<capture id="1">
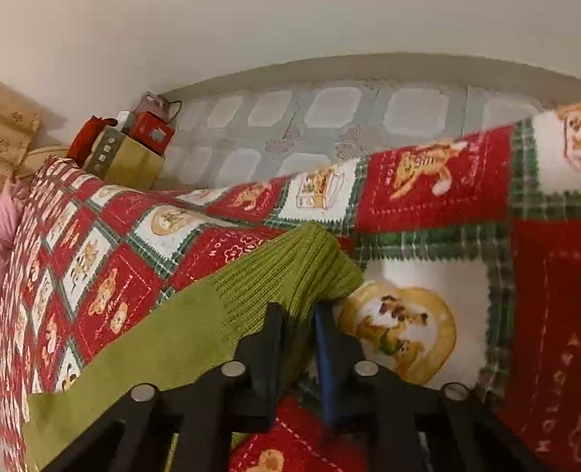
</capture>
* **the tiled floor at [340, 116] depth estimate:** 90.1 centimetres
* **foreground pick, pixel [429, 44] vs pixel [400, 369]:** Pixel [400, 369]
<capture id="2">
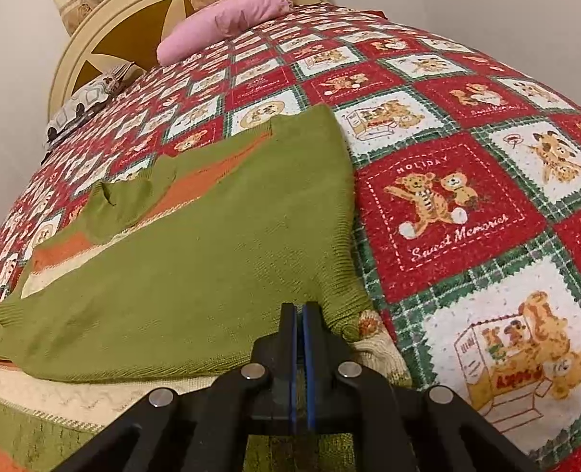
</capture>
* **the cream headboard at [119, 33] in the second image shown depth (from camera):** 110.9 centimetres
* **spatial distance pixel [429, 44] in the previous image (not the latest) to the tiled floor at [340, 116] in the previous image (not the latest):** 37.8 centimetres
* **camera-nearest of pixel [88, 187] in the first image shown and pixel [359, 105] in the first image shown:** Pixel [88, 187] in the first image shown
